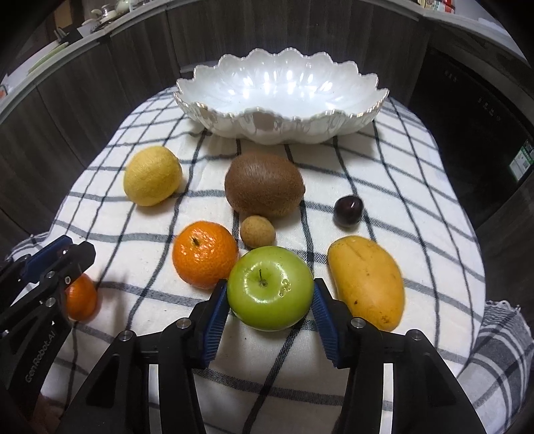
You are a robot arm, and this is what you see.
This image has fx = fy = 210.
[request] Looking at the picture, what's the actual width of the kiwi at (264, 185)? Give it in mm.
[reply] 60mm or so.
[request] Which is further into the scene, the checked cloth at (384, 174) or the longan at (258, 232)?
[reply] Looks like the checked cloth.
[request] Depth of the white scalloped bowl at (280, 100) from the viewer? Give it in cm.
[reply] Around 27.7cm.
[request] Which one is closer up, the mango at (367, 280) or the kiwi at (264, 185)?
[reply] Should be the mango.
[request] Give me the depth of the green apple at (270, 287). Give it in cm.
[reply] Around 9.7cm.
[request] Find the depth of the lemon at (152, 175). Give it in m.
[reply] The depth is 0.153m.
